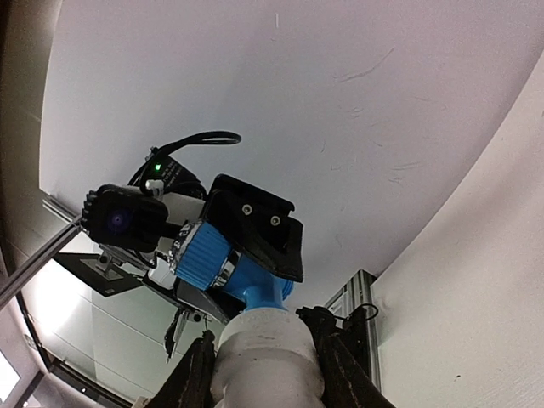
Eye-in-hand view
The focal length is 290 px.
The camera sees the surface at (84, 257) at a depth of 76 cm.
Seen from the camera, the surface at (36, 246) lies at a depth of 153 cm.
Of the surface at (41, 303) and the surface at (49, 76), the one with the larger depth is the surface at (41, 303).
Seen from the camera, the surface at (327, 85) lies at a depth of 48 cm.
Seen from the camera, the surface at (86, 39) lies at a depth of 50 cm.
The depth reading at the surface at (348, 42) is 44 cm.
